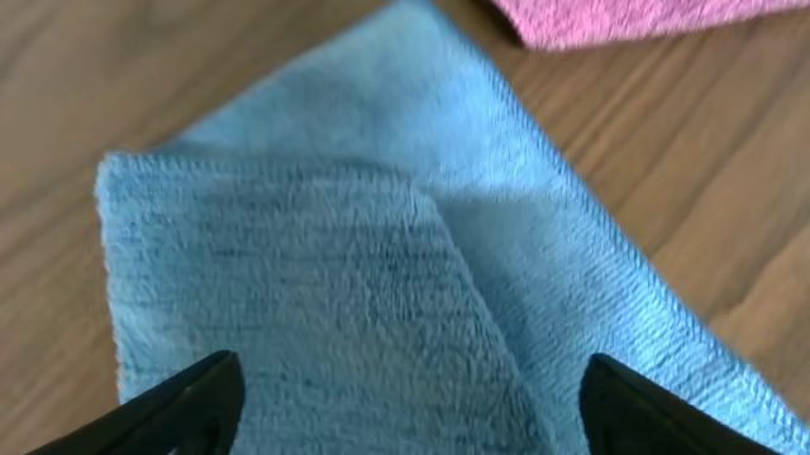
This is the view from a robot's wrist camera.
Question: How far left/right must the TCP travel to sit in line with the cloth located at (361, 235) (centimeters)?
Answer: 1.3 to the left

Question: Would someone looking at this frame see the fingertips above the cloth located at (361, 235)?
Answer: no

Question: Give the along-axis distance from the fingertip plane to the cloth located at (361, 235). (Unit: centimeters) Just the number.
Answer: 3.8

